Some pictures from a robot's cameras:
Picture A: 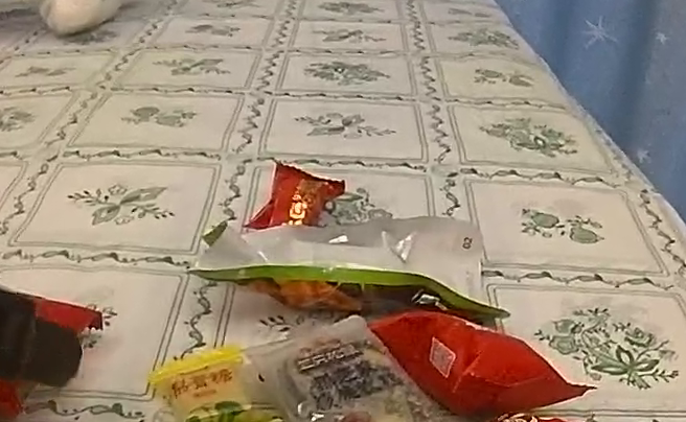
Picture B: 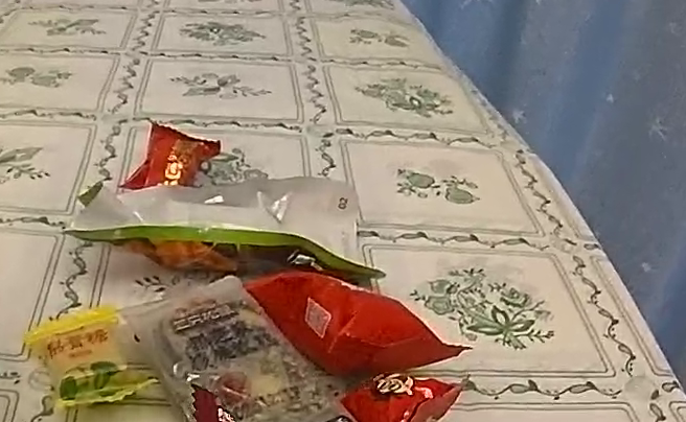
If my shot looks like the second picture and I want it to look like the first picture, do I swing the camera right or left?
Left
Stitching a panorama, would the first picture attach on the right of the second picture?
No
